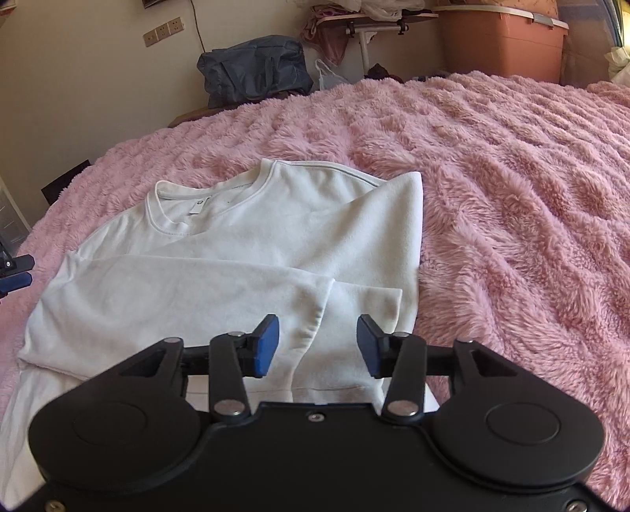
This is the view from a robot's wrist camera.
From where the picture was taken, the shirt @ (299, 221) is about 27.3cm away.
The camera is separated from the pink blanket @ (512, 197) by 23.8cm.
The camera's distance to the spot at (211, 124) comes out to 67.1cm.
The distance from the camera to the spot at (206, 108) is 138.8cm.
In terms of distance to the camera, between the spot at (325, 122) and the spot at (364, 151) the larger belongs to the spot at (325, 122).
